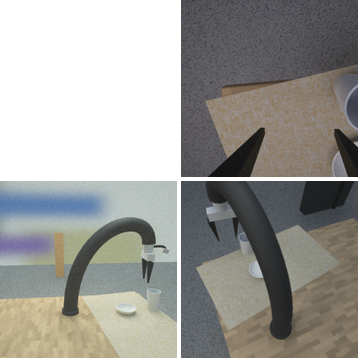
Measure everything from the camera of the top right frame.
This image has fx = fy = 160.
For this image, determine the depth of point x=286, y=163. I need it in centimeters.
34.7 centimeters.
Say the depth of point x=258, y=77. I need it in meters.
1.173 meters.
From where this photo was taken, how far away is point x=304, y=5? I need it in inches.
39.8 inches.
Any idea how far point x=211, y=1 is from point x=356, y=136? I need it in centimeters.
116.1 centimeters.
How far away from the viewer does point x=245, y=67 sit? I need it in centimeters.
117.2 centimeters.
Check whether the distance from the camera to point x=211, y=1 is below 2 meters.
Yes.
